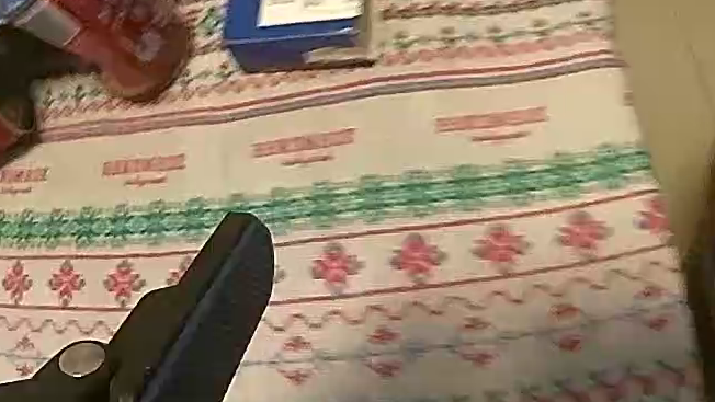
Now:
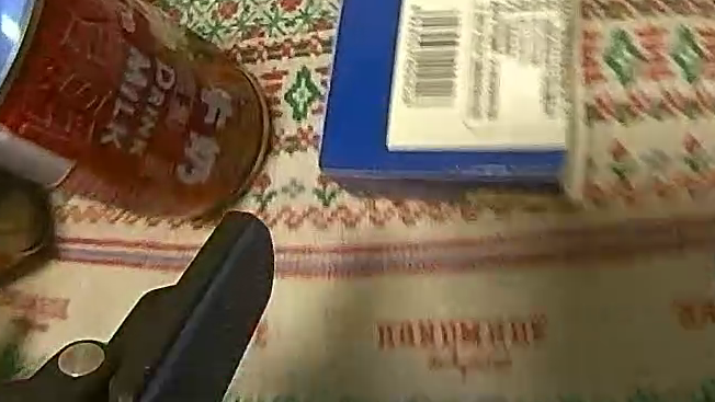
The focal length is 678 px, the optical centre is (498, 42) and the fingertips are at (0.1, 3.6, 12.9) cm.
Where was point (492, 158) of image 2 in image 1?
[316, 26]
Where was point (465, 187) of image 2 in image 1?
[304, 50]
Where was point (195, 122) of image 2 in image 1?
[148, 20]
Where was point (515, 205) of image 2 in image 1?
[337, 66]
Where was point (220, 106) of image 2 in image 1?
[162, 16]
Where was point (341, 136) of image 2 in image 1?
[233, 24]
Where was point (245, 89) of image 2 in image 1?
[175, 18]
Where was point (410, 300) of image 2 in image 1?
[273, 129]
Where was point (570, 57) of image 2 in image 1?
out of view
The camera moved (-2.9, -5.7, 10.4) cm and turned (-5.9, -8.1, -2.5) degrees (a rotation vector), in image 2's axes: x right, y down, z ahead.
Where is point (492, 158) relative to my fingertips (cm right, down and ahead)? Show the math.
Match in image 1: (316, 26)
Lens distortion: small
With the camera's turn undone = (316, 26) rotated by (5.9, 8.1, 2.5) degrees = (417, -49)
Parallax in y = -49 - 158 = -207 px
Pixels from centre = -49 - 42 = -91 px
Depth = (focal length * move down - pixels from centre * move ahead) / parallax = (678 * (-5.7) - (-91) * 10.4) / (-207) = (-3864.6 - (-946.4)) / (-207) = -2918.2 / (-207) = 14.1 cm
Right of the camera = (x - centre x) * depth / focal length = (492 - 498) * 14.1 / 678 = -0.1 cm
Down from the camera = (y - centre y) * depth / focal length = (158 - 42) * 14.1 / 678 = 2.4 cm
Offset = (right, down, depth) - fingertips = (-0.1, 2.4, 14.1) - (0.1, 3.6, 12.9) = (-0.2, -1.2, 1.2) cm
Would closing now pinch that exact spot? maybe
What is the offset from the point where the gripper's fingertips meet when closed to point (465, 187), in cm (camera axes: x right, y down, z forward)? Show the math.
Match in image 1: (304, 50)
Lens distortion: small
With the camera's turn undone = (304, 50) rotated by (5.9, 8.1, 2.5) degrees = (405, -26)
Parallax in y = -26 - 187 = -213 px
Pixels from centre = -26 - 42 = -68 px
Depth = (focal length * move down - pixels from centre * move ahead) / parallax = (678 * (-5.7) - (-68) * 10.4) / (-213) = (-3864.6 - (-707.2)) / (-213) = -3157.4 / (-213) = 14.8 cm
Right of the camera = (x - centre x) * depth / focal length = (465 - 498) * 14.8 / 678 = -0.7 cm
Down from the camera = (y - centre y) * depth / focal length = (187 - 42) * 14.8 / 678 = 3.2 cm
Offset = (right, down, depth) - fingertips = (-0.7, 3.2, 14.8) - (0.1, 3.6, 12.9) = (-0.8, -0.4, 1.9) cm
Would closing now pinch that exact spot? no
